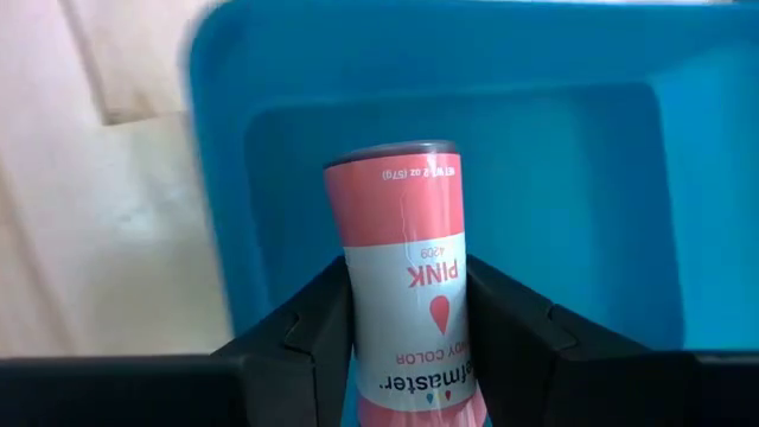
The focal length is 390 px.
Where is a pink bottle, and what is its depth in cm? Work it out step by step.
Position in the image: (394, 183)
Opposite edges: (354, 293), (464, 282)
Apparent size = sqrt((464 - 354)**2 + (293 - 282)**2) = 111 px
Actual size ~ 2.5 cm
Distance = focal length * actual size / apparent size = 390 * 2.5 / 111 = 8.8 cm
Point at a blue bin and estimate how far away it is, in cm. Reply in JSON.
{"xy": [591, 100], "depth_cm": 20.5}
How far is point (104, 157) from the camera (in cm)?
13.5
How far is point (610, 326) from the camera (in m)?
0.209
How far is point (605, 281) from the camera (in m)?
0.208
